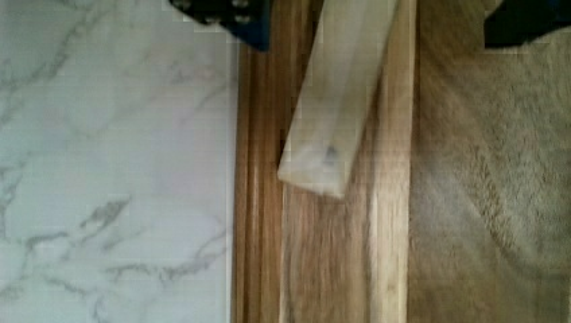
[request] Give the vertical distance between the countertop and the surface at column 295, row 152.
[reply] Its height is 1.0 in.
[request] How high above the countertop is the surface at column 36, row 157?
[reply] Its height is 0.0 in.
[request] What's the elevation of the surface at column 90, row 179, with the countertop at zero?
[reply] It's 0.0 in up.
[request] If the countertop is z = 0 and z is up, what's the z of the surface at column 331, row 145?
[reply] It's 1.0 in up.
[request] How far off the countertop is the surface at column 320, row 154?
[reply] It's 1.0 in up.
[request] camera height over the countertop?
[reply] It's 8.9 in up.
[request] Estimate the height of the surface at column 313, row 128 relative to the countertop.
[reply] Its height is 1.0 in.
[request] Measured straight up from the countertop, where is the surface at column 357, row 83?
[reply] It's 0.9 in up.
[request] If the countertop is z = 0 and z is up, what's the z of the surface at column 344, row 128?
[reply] Its height is 0.9 in.
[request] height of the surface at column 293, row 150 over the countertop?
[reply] Its height is 1.0 in.
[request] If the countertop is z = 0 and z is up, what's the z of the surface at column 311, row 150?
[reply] It's 1.0 in up.
